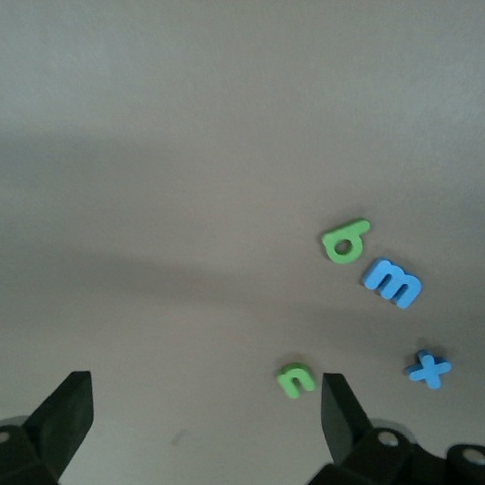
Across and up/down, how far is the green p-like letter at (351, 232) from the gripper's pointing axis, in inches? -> Right: 3.6 inches, up: 2.5 inches.
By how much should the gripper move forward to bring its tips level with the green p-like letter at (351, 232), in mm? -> 105 millimetres.
